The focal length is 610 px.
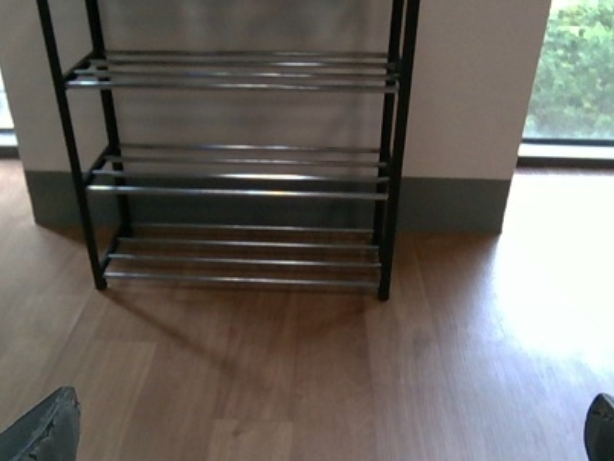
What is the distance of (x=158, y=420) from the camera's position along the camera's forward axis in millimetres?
766

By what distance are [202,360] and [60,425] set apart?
0.808 meters

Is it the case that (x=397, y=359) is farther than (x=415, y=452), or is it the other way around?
(x=397, y=359)

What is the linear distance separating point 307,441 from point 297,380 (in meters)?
0.112

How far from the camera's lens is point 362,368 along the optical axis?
86.3 cm

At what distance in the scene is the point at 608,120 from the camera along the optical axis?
4.816 ft

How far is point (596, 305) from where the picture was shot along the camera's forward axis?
1.018 meters

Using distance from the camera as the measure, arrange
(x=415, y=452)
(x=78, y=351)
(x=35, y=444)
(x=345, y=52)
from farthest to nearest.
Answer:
(x=345, y=52), (x=78, y=351), (x=415, y=452), (x=35, y=444)

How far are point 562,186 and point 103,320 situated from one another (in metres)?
1.069

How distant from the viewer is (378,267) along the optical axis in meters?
1.093

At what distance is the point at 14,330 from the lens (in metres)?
0.920

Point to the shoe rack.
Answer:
(239, 98)

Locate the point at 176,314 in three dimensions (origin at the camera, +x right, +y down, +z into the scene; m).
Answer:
(-0.208, 0.135, 0.963)

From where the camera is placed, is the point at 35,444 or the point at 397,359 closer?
the point at 35,444

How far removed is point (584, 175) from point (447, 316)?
73.8cm

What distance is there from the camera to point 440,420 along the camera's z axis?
77.6cm

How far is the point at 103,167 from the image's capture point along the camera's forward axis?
117.8 centimetres

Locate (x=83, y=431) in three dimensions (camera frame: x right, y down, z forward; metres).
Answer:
(-0.283, 0.253, 0.744)
